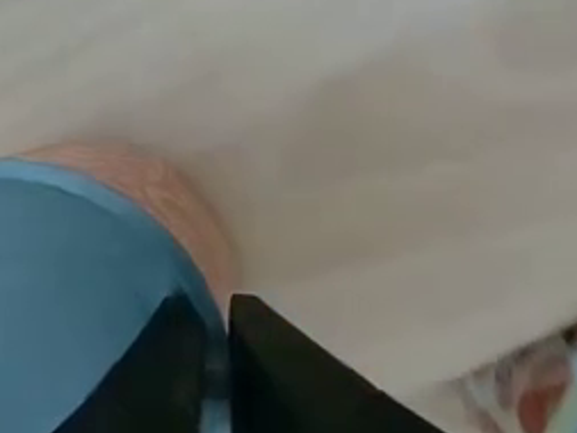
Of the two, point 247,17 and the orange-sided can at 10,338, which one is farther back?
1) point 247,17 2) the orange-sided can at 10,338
1) point 247,17
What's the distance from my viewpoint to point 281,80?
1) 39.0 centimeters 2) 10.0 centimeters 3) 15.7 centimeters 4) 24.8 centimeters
3) 15.7 centimeters
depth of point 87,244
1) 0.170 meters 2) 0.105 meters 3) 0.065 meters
2) 0.105 meters
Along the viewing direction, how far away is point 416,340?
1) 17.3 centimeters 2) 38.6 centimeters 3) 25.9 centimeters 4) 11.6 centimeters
1) 17.3 centimeters
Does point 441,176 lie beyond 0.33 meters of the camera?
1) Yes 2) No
2) No
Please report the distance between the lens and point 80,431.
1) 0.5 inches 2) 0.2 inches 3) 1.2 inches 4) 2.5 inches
4) 2.5 inches
